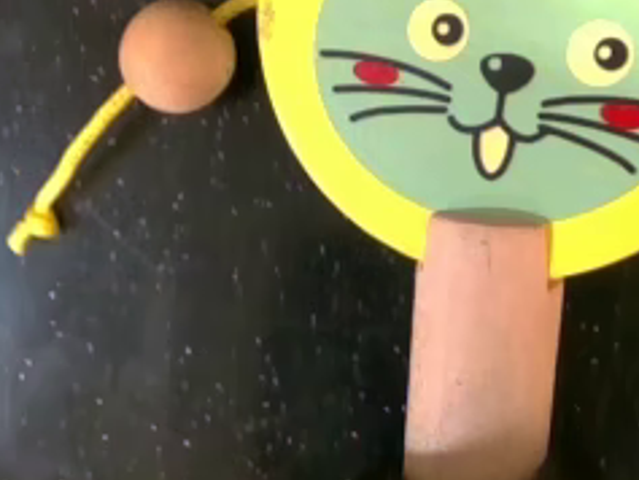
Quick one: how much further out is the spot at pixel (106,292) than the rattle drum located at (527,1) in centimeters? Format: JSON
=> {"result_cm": 2.8}
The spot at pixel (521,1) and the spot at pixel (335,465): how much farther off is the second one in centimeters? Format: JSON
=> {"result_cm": 2.7}
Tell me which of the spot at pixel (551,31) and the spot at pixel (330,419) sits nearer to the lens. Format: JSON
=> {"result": "spot at pixel (551,31)"}
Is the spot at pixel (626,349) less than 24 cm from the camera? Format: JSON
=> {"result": true}
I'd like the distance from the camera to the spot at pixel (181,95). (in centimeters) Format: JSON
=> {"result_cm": 9.5}
